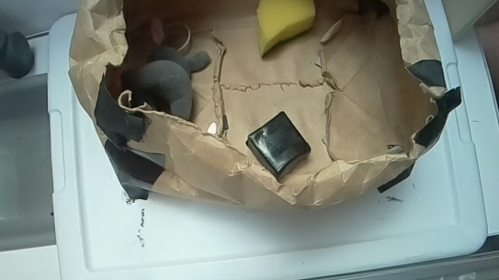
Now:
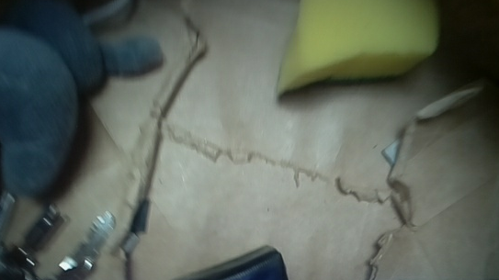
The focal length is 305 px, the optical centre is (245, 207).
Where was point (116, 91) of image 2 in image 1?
[196, 78]
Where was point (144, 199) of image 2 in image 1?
[224, 114]
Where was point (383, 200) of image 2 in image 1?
[322, 83]
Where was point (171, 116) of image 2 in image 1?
[221, 80]
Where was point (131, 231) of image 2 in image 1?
[223, 128]
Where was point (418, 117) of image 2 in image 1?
[321, 42]
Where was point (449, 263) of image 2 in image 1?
[363, 99]
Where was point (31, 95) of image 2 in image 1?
[180, 79]
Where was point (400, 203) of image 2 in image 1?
[329, 81]
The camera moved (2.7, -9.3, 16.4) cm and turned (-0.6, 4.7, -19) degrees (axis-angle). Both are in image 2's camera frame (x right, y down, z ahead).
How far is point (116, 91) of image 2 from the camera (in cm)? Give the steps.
Same point in image 1: (196, 78)
Lens distortion: small
Corrected for the turn = (196, 78) rotated by (0.6, -4.7, 19) degrees = (216, 60)
Disparity in x = 216 - 116 = 100 px
Pixels from centre = 216 - 245 = -29 px
Depth = (focal length · move right - pixels from centre · move ahead) / disparity = (305 · 2.7 - (-29) · 16.4) / 100 = (823.5 - (-475.6)) / 100 = 1299.1 / 100 = 13.0 cm
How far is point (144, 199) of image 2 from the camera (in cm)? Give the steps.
Same point in image 1: (224, 114)
Lens distortion: small
Corrected for the turn = (224, 114) rotated by (0.6, -4.7, 19) degrees = (231, 104)
Disparity in y = 104 - 199 = -95 px
Pixels from centre = 104 - 207 = -103 px
Depth = (focal length · move down - pixels from centre · move ahead) / disparity = (305 · (-9.3) - (-103) · 16.4) / (-95) = (-2836.5 - (-1689.2)) / (-95) = -1147.3 / (-95) = 12.1 cm
